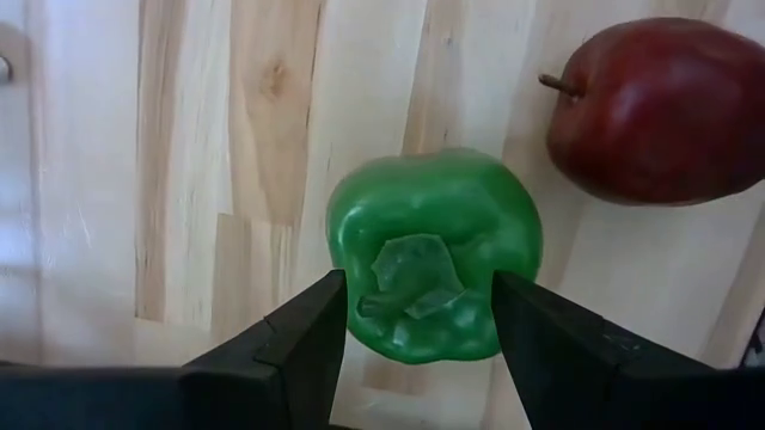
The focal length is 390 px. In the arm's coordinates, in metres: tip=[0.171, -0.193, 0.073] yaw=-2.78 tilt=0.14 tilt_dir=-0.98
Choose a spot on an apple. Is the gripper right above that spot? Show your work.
Apple: at (658, 131)
Going straight down, the gripper lands at: (420, 275)
Gap right in the image ≈ 0.074 m
Gap up in the image ≈ 0.043 m
Image right, in the arm's axes = (cos(yaw), sin(yaw)) = (cos(-2.78), sin(-2.78)) = (-0.935, -0.354)
Image up, in the arm's axes = (-sin(yaw), cos(yaw)) = (0.354, -0.935)
Move = gap right * image right + gap up * image up = 0.074 * (-0.935, -0.354) + 0.043 * (0.354, -0.935) = (-0.054, -0.066) m
New position = tip + move = (0.171, -0.193) + (-0.054, -0.066) = (0.117, -0.259) m
Distance to move = sqrt((-0.054)^2 + (-0.066)^2) = 0.085 m
Lined up (within 0.02 m)? 0.085 >= 0.02, so no
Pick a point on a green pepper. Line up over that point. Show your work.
Green pepper: at (434, 225)
Going straight down, the gripper lands at: (420, 275)
Gap right in the image ≈ 0.004 m
Gap up in the image ≈ 0.014 m
Image right, in the arm's axes = (cos(yaw), sin(yaw)) = (cos(-2.78), sin(-2.78)) = (-0.935, -0.354)
Image up, in the arm's axes = (-sin(yaw), cos(yaw)) = (0.354, -0.935)
Move = gap right * image right + gap up * image up = 0.004 * (-0.935, -0.354) + 0.014 * (0.354, -0.935) = (0.001, -0.015) m
New position = tip + move = (0.171, -0.193) + (0.001, -0.015) = (0.172, -0.208) m
Distance to move = sqrt(0.001^2 + (-0.015)^2) = 0.015 m
Lined up already (within 0.02 m)? 0.015 < 0.02, so yes
